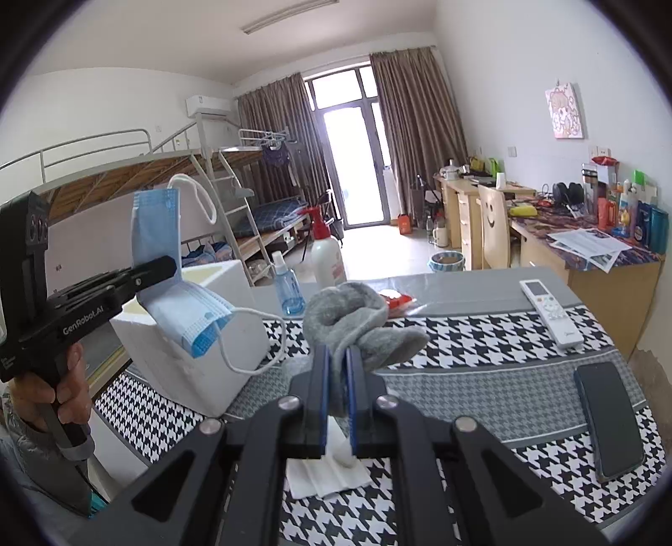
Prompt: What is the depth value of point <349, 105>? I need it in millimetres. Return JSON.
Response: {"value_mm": 3257}

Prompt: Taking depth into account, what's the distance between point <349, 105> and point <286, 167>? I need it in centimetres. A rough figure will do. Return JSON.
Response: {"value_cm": 141}

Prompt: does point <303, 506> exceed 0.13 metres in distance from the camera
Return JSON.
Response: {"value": true}

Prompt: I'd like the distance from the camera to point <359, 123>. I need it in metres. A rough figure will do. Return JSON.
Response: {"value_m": 3.37}

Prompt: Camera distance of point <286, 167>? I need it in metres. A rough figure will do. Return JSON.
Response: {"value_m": 3.69}

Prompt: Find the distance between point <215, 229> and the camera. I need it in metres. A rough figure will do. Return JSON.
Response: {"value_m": 3.17}

